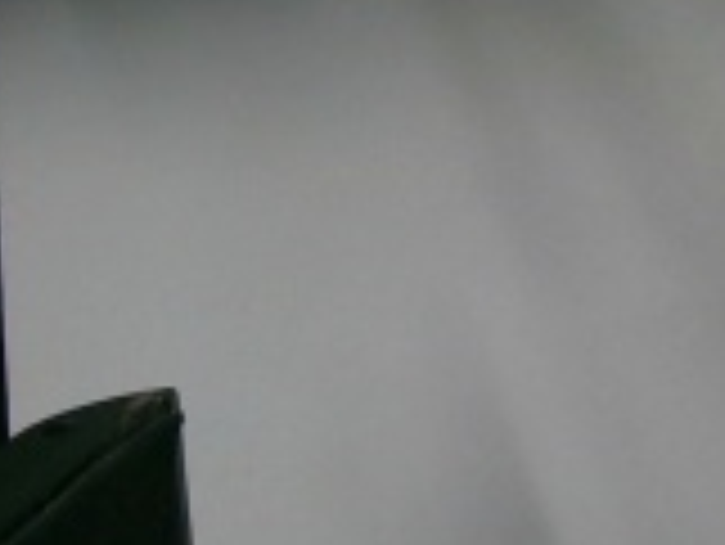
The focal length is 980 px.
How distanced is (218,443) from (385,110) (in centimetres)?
7.8

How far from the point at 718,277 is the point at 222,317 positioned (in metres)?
0.091

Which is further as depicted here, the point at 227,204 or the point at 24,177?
the point at 24,177

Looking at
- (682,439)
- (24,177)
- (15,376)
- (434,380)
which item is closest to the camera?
(682,439)

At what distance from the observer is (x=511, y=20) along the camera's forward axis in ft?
0.702

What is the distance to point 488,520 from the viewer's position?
149 mm

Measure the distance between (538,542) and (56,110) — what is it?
159 mm

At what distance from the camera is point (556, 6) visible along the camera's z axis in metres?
0.212

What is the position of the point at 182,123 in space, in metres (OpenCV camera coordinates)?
(-0.037, -0.032, 0.229)

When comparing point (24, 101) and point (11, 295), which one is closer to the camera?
point (11, 295)

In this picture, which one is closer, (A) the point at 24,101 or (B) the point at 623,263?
(B) the point at 623,263

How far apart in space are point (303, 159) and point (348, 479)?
7.4cm

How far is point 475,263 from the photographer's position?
0.179m

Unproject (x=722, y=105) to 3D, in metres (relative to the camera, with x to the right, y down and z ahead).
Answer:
(0.069, -0.032, 0.181)

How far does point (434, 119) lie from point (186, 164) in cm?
5.4

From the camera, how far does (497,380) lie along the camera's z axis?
162 mm

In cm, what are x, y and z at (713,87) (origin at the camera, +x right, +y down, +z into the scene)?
(6.8, -3.6, 18.4)

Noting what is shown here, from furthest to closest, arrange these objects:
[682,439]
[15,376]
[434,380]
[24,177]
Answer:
[24,177] → [15,376] → [434,380] → [682,439]

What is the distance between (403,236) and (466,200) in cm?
1.4

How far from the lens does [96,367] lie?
0.195 metres

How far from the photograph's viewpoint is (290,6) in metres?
0.241

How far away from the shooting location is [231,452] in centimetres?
17.3

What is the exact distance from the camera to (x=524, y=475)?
0.495 ft
